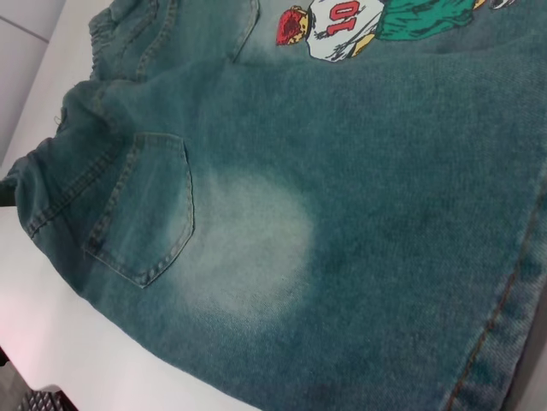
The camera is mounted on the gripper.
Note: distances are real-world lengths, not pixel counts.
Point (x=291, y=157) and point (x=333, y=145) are 1.2 in apart.
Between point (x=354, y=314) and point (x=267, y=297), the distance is 2.4 in.
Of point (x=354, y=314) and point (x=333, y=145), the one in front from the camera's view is point (x=354, y=314).
